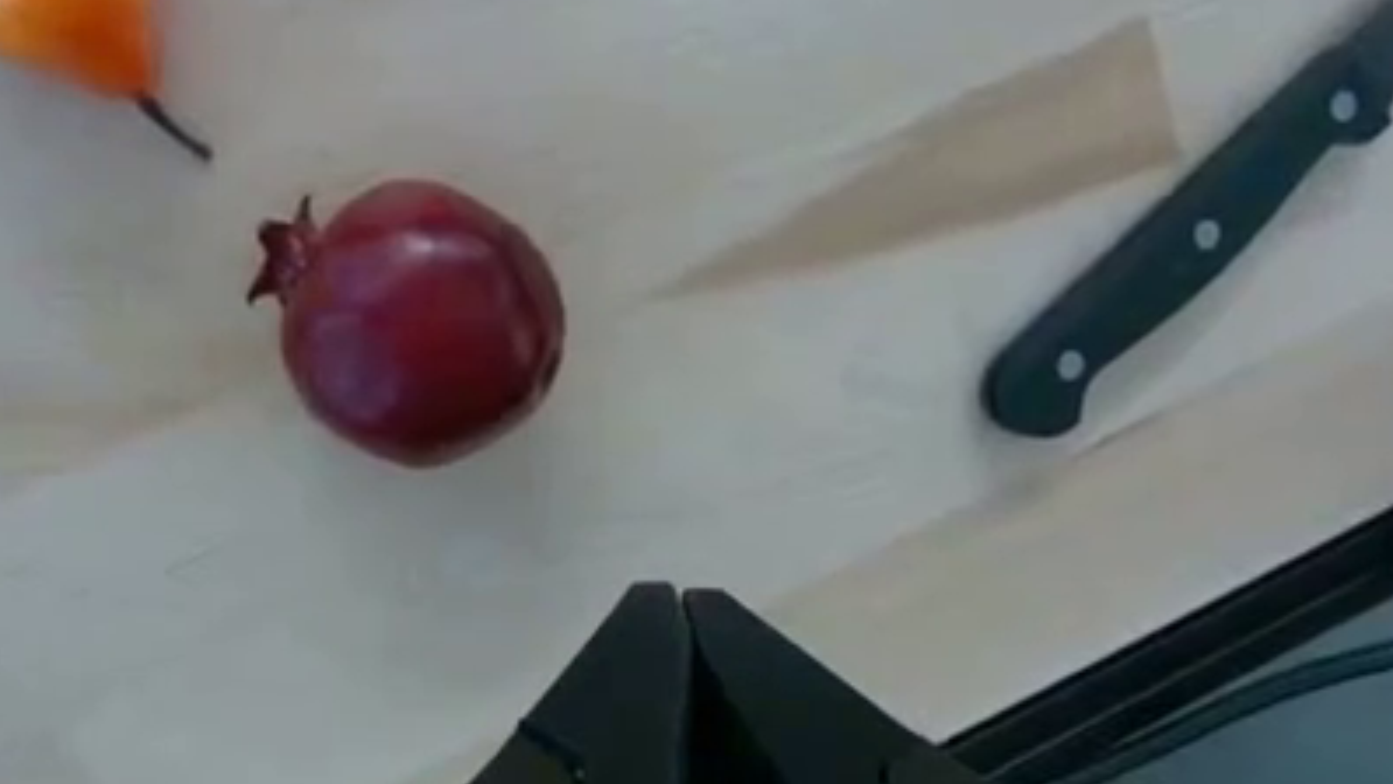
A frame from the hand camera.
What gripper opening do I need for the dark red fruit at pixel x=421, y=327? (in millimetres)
about 45 mm
